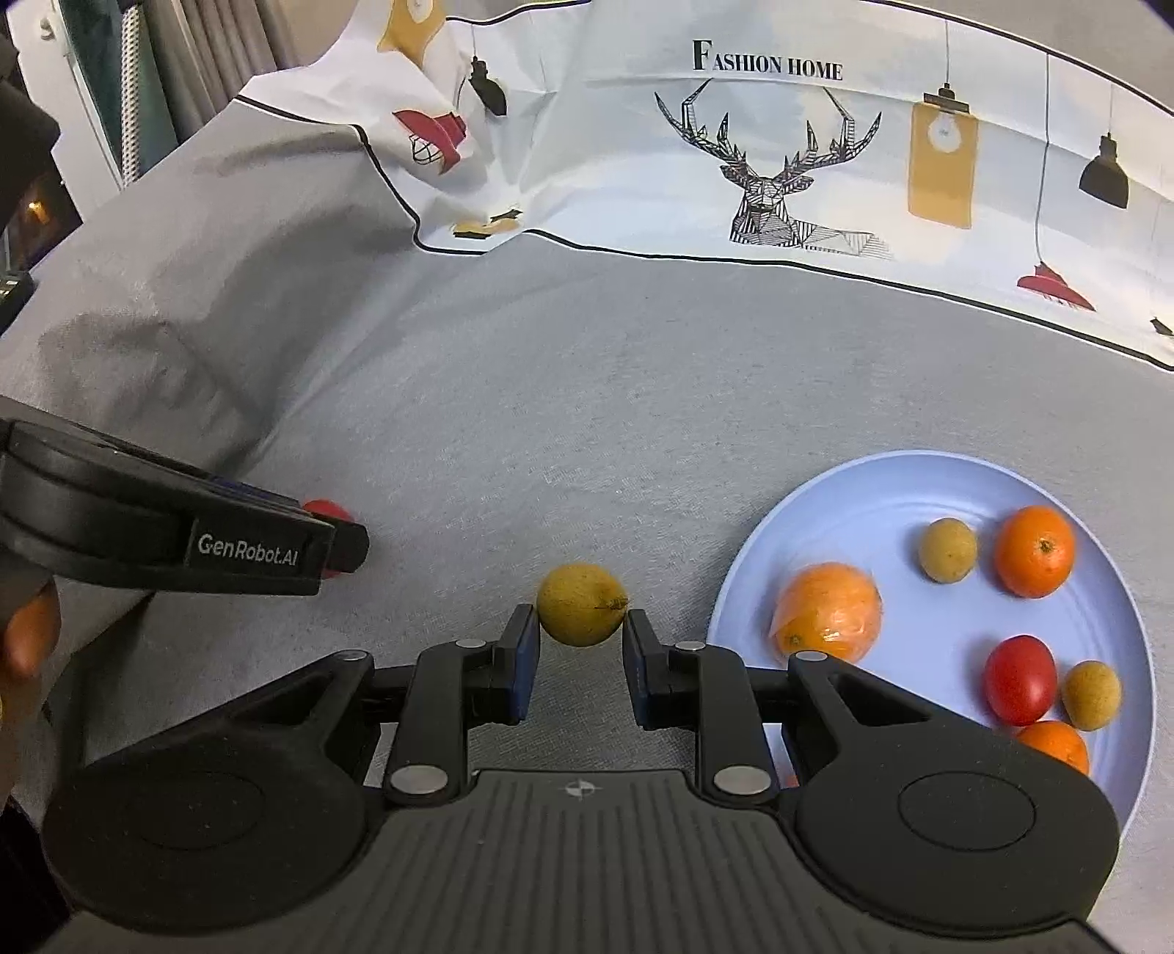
### Moving sideways, through which edge could the light blue plate at [866, 511] leave the frame after the shorter trip: right or left? Return JSON.
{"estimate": "right"}

### To approach the small yellow fruit at [580, 597] from the side facing the red tomato at [1021, 680], do I come in from the right or left, in the camera view? Return JSON.
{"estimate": "right"}

### If the red tomato at [1021, 680] and the small yellow fruit at [580, 597] swapped places, would the red tomato at [1021, 680] end up farther left in the picture? Return JSON.
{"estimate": "yes"}

